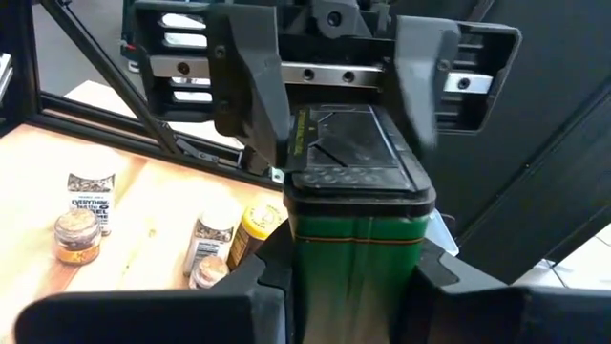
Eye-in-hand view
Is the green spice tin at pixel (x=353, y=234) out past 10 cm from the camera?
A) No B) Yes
A
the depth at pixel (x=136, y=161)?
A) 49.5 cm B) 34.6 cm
A
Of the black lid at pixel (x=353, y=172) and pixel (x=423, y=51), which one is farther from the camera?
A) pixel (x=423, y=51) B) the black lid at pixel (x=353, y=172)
A
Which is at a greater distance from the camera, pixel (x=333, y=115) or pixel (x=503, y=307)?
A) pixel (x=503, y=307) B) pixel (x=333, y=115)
B
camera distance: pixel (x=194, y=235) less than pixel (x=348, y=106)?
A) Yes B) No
B
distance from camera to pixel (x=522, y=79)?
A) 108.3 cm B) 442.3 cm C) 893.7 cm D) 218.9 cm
A
